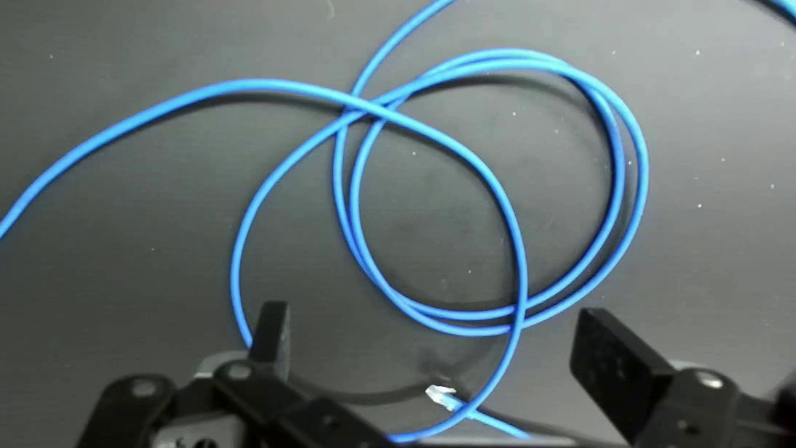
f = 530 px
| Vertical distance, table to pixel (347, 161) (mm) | 0 |
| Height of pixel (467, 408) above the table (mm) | 16 |
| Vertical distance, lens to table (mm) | 344 |
